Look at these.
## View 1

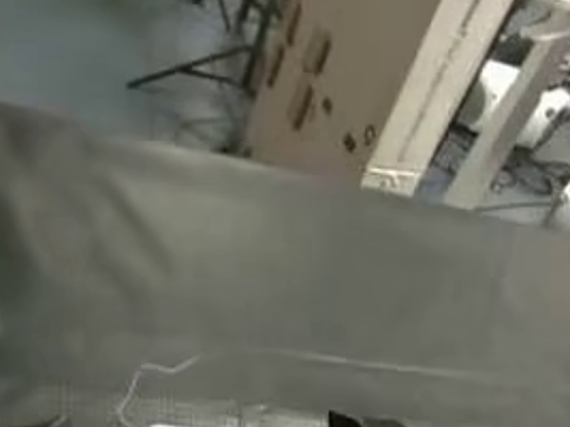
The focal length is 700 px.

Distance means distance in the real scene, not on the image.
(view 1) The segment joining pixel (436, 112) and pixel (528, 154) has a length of 1.85 metres.
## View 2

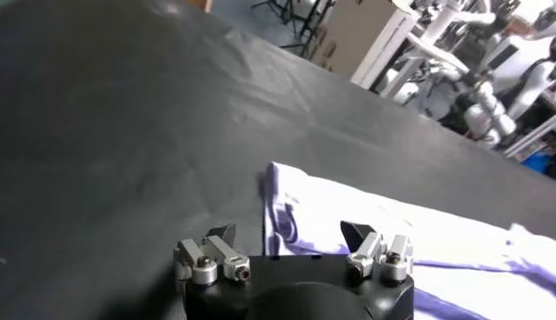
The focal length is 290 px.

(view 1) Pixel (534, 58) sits 1.46 metres from the camera.
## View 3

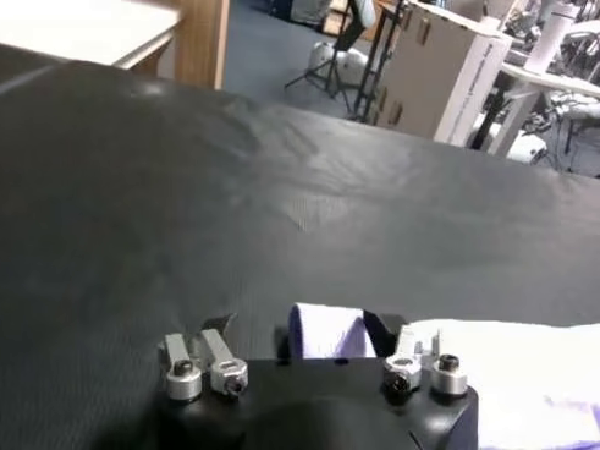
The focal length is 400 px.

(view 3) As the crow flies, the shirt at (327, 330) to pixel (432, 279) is 0.11 metres.
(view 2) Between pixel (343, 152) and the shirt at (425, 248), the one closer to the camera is the shirt at (425, 248).
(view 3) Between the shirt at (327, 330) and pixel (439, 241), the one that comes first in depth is the shirt at (327, 330).
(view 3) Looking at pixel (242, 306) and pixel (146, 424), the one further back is pixel (242, 306).
